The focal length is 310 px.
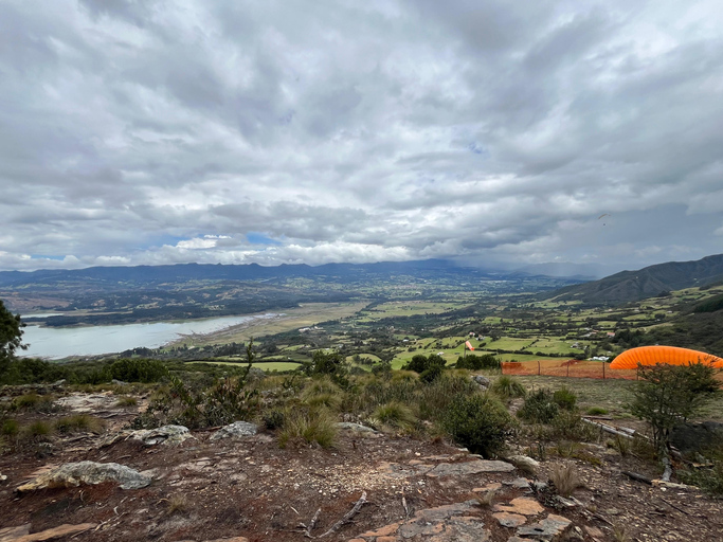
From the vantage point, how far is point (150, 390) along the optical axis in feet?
40.5

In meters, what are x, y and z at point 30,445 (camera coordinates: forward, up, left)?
(5.71, -3.28, 6.16)

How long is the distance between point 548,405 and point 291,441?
6.77m

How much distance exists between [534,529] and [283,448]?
4018mm

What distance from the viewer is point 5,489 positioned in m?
4.17

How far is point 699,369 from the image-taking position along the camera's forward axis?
594 centimetres

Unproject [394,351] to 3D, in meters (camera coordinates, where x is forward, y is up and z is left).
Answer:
(60.55, -16.45, -6.52)

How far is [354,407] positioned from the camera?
8757 mm

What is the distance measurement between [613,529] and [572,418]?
4.90m

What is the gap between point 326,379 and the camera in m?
12.1

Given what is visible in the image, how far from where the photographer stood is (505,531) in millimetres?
3252

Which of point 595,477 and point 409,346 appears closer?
point 595,477

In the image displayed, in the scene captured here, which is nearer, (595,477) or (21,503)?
(21,503)

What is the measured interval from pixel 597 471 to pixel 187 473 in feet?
22.1

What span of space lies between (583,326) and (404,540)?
92.3 metres

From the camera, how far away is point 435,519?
3498 mm

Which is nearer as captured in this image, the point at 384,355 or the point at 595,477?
the point at 595,477

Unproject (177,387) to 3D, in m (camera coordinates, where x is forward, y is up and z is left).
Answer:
(6.86, -2.67, 4.13)

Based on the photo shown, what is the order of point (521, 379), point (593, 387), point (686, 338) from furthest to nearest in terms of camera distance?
point (686, 338) > point (521, 379) > point (593, 387)

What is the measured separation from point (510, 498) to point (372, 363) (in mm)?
42009

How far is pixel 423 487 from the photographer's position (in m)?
4.31

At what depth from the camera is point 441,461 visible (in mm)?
5303

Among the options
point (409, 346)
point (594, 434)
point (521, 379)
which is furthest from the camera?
point (409, 346)
